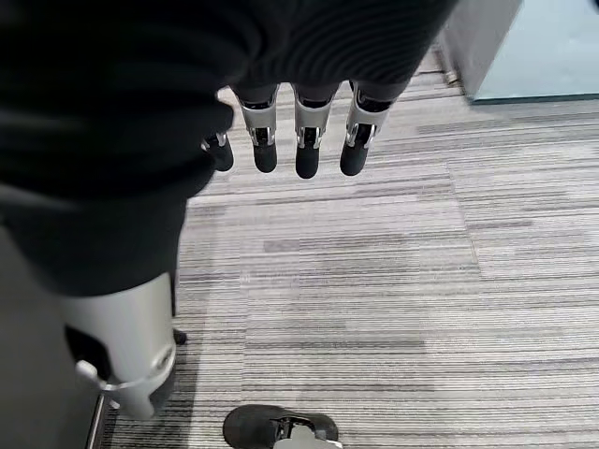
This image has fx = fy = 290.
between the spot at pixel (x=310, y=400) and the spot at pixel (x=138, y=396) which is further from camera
As for the spot at pixel (x=310, y=400) and the spot at pixel (x=138, y=396), the farther away is the spot at pixel (x=310, y=400).
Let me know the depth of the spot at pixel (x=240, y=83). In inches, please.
The z-distance from the camera to the spot at pixel (x=240, y=83) is 3.6 inches.
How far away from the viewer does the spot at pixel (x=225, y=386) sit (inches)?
The spot at pixel (x=225, y=386) appears at a camera distance of 20.5 inches.
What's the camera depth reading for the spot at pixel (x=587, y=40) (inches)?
Measured from the camera, the spot at pixel (x=587, y=40) is 22.9 inches away.
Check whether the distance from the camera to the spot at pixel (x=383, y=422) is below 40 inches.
yep
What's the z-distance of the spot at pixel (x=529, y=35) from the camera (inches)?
Measured from the camera, the spot at pixel (x=529, y=35) is 23.1 inches away.
